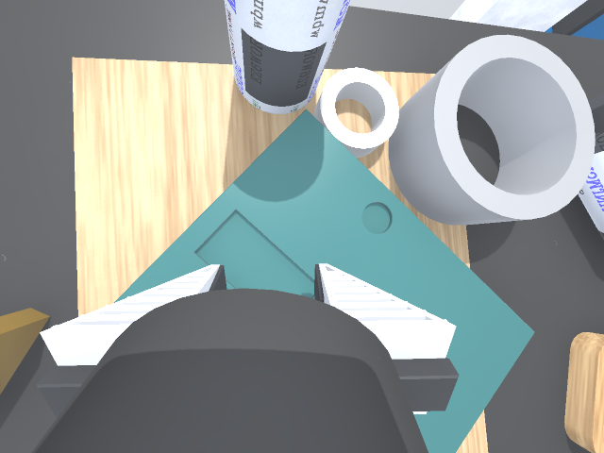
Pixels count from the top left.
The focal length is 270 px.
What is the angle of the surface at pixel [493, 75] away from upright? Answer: About 0°.
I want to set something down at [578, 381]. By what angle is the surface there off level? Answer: About 90°.
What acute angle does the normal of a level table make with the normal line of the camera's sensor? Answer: About 10°.
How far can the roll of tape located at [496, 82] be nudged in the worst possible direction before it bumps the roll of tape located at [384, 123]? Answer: About 0.4 cm.
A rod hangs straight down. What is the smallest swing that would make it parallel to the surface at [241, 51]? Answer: About 0°.
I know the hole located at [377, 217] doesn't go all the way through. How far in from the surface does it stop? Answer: About 0.3 cm.
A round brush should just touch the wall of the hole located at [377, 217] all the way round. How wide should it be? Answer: About 1.9 cm.
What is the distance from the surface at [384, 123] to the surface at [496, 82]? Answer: About 7.7 cm.
